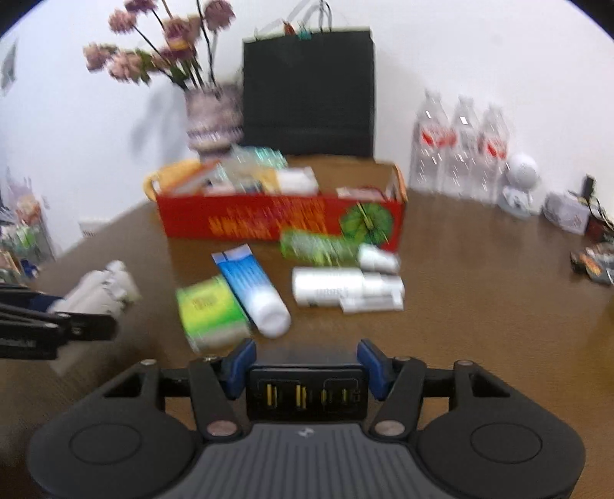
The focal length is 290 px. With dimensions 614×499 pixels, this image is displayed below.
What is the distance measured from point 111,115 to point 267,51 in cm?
64.4

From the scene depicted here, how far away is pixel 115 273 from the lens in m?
0.177

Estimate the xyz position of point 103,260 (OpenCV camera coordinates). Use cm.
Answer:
(-29.6, -2.3, 33.8)

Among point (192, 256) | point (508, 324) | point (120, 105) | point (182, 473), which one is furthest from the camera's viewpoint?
point (120, 105)

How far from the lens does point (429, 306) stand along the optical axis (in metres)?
0.246

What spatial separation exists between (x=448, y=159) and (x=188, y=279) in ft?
1.717

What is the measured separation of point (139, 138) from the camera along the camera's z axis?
0.694 metres

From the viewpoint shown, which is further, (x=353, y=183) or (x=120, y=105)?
(x=120, y=105)

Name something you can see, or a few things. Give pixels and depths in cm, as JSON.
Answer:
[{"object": "green tube", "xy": [318, 245], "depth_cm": 29.7}, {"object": "black charger block", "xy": [304, 395], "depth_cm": 10.0}, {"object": "grey gadget", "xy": [100, 291], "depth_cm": 16.4}, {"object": "red cardboard box", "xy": [268, 222], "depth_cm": 33.2}, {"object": "white round gadget", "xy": [519, 184], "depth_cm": 44.7}]

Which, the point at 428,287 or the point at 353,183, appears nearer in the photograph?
the point at 428,287

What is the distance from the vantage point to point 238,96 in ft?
1.698

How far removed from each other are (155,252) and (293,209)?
0.198 metres

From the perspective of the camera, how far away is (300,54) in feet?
1.301

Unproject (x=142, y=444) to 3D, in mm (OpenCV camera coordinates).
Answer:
(-34, 35, 45)

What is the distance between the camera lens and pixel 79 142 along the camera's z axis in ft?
2.476

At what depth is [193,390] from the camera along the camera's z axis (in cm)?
7.2

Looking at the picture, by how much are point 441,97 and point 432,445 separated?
62.6cm

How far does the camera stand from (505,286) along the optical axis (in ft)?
0.881
